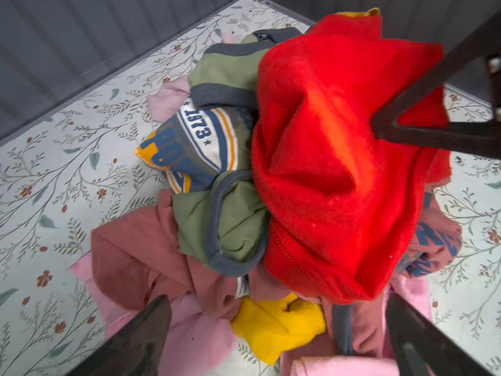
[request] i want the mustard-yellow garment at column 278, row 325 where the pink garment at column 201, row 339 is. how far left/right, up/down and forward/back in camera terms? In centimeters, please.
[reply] 7.4 centimetres left / 2.0 centimetres down / 1.3 centimetres forward
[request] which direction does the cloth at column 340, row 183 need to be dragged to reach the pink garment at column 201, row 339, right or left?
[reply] left
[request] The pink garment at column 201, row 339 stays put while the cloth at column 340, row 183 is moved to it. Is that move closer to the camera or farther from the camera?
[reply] farther
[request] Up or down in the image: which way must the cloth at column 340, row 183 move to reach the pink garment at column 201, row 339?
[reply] down
